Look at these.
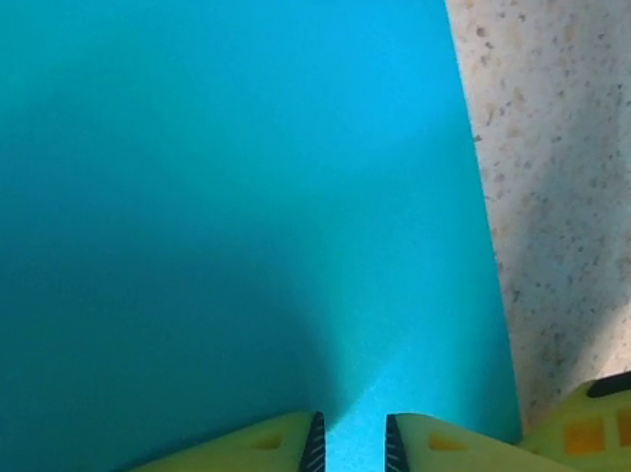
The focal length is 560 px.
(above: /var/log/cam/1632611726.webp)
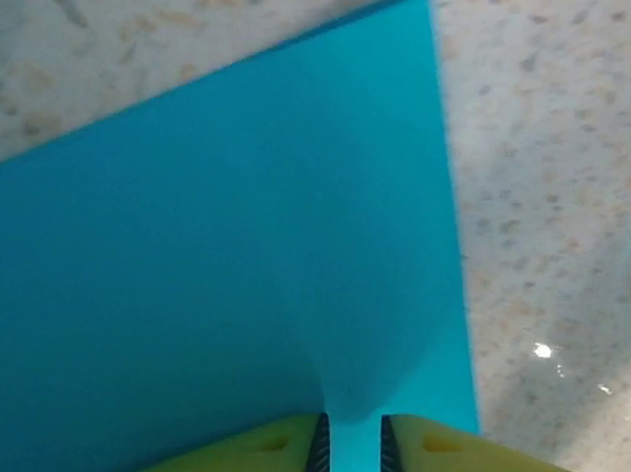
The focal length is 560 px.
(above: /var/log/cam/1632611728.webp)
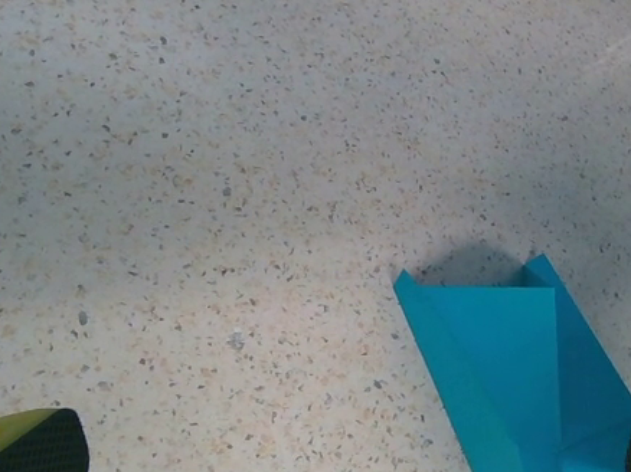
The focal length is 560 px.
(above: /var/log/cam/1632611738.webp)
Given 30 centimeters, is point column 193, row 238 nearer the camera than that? yes
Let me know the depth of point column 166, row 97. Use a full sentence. From the lens, point column 166, row 97 is about 27.5 centimeters away.
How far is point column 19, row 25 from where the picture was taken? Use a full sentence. In camera coordinates, point column 19, row 25 has a depth of 25.7 centimeters.
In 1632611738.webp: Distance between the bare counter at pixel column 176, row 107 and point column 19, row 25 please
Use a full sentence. The straight-line distance between the bare counter at pixel column 176, row 107 and point column 19, row 25 is 7.5 centimeters.
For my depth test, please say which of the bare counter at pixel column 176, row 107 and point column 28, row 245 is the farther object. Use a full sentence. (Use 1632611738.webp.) Checking the bare counter at pixel column 176, row 107 against point column 28, row 245, the farther from the camera turns out to be the bare counter at pixel column 176, row 107.
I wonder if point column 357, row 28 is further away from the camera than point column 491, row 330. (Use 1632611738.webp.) yes
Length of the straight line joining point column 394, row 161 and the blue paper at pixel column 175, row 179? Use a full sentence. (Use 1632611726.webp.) Going straight from point column 394, row 161 to the blue paper at pixel column 175, row 179 covers 4.0 centimeters.
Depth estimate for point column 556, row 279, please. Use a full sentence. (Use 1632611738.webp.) The photo places point column 556, row 279 at a depth of 32.8 centimeters.
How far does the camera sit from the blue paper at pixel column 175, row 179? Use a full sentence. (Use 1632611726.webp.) The blue paper at pixel column 175, row 179 has a depth from the camera of 7.3 centimeters.
